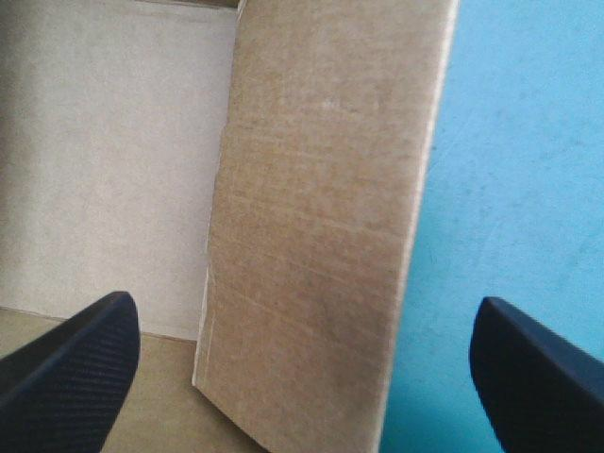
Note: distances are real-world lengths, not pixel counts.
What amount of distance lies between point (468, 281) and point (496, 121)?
0.082 m

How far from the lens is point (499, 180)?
9.22 inches

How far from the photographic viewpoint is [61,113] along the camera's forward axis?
0.257m

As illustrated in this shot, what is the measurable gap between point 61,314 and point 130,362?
0.579 feet

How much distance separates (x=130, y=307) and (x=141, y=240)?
0.149 m

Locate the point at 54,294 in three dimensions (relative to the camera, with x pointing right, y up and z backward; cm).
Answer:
(-13.9, -5.1, -26.6)

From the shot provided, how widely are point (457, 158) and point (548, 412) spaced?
16.3 cm

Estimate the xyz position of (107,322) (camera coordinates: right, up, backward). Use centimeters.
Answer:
(-4.3, -2.6, -10.3)

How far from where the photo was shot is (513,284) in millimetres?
238

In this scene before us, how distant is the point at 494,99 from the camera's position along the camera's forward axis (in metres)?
0.231

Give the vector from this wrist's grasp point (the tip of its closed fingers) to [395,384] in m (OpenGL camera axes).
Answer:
(0.049, -0.064, -0.127)

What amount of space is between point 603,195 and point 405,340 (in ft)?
0.396

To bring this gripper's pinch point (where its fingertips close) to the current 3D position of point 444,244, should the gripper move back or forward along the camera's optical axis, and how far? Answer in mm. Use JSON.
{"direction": "forward", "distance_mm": 118}

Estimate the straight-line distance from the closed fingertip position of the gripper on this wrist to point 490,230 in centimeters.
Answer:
15.0

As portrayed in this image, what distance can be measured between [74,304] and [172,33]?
6.26 inches

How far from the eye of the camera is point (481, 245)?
9.38 inches

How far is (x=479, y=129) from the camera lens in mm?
233

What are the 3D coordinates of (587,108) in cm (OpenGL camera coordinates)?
(13.7, 4.6, -22.6)

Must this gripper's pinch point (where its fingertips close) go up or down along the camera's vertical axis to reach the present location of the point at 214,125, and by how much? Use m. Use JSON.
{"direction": "up", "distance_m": 0.074}

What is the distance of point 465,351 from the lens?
244 mm

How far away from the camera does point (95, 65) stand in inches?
9.94

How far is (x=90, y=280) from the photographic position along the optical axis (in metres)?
0.263
